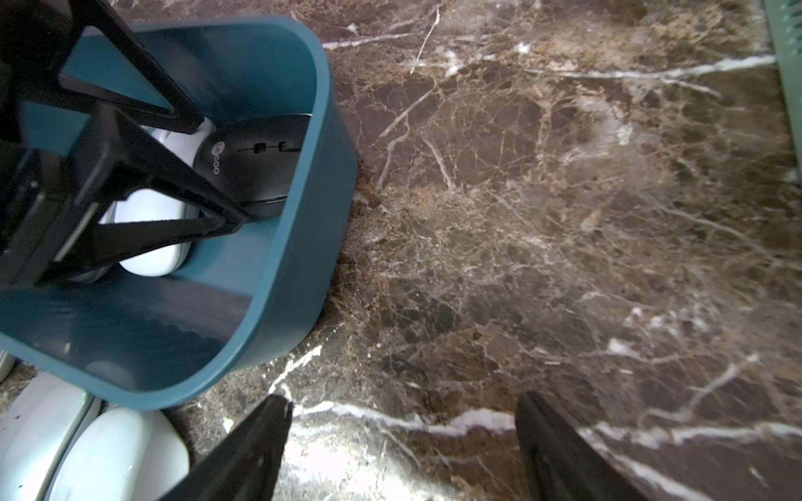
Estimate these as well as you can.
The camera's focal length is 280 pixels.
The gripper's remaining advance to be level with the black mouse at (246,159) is 12.1 cm.
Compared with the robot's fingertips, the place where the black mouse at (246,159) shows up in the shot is higher.
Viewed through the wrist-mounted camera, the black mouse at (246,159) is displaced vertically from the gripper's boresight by 5.7 cm up.
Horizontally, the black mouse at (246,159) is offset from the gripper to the left.
